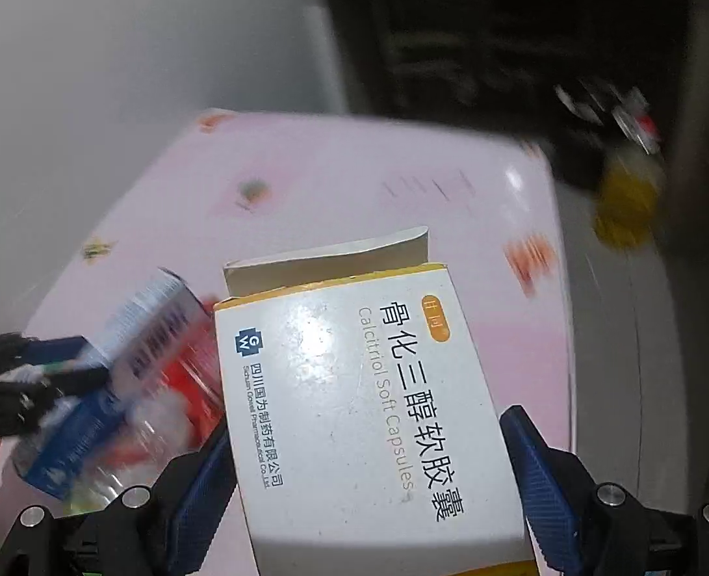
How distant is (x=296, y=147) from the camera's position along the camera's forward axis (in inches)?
18.75

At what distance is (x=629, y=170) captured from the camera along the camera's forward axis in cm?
74.8

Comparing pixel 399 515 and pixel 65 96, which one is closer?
pixel 399 515

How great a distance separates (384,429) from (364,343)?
0.079 ft

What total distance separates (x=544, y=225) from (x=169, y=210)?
41.4cm

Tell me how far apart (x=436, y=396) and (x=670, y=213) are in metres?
1.02

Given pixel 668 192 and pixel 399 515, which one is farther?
pixel 668 192

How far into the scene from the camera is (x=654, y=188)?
2.414ft

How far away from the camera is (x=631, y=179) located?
0.76 m

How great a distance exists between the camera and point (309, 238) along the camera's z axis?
351mm

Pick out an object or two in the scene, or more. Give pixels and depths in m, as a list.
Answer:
- white-and-yellow capsule box [375, 438]: 0.091 m

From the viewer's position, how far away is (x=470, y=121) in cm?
137.3

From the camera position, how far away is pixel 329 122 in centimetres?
51.1

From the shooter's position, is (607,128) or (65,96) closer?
(65,96)

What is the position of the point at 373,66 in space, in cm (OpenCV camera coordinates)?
(6.3, -79.9, 128.1)

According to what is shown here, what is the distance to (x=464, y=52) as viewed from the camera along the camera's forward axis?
1228 millimetres

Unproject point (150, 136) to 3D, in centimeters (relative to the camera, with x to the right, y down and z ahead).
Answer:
(-35.1, -26.4, 58.9)

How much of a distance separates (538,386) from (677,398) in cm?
66.9
